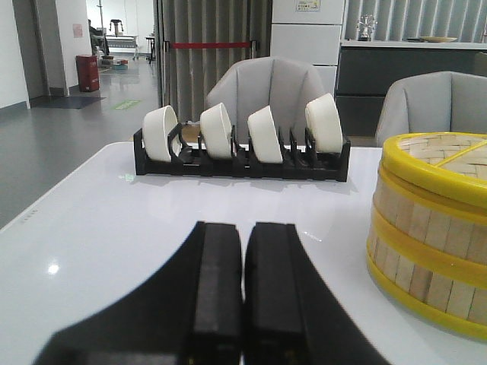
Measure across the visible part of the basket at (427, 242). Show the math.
Real span ≈ 19.8 cm
Edges: (427, 133), (427, 318)
Span in the image = 318 − 133 = 185 px
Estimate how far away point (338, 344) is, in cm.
7.1
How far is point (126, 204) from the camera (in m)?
0.60
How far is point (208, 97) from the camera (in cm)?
147.4
